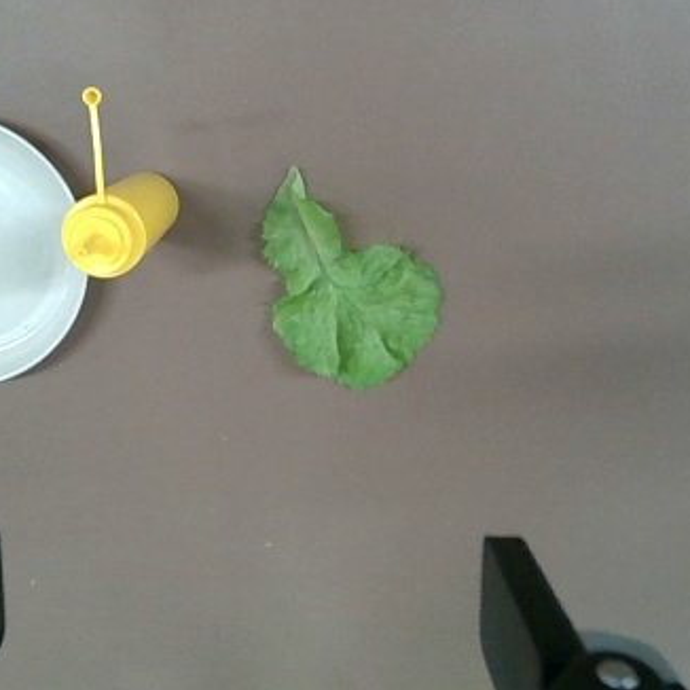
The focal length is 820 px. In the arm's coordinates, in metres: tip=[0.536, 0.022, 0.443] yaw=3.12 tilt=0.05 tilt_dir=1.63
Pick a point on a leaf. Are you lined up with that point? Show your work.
Leaf: at (356, 312)
Where the gripper would land: (280, 242)
Error right in the image ≈ 0.056 m
Error up in the image ≈ -0.054 m
Image right, in the arm's axes = (cos(yaw), sin(yaw)) = (cos(3.12), sin(3.12)) = (-1.000, 0.022)
Image up, in the arm's axes = (-sin(yaw), cos(yaw)) = (-0.022, -1.000)
Move = error right * image right + error up * image up = 0.056 * (-1.000, 0.022) + (-0.054) * (-0.022, -1.000) = (-0.055, 0.055) m
Goal = tip + move = (0.536, 0.022) + (-0.055, 0.055) = (0.481, 0.077) m
Distance to move = sqrt((-0.055)^2 + 0.055^2) = 0.078 m
Lined up (within 0.02 m)? 0.078 >= 0.02, so no
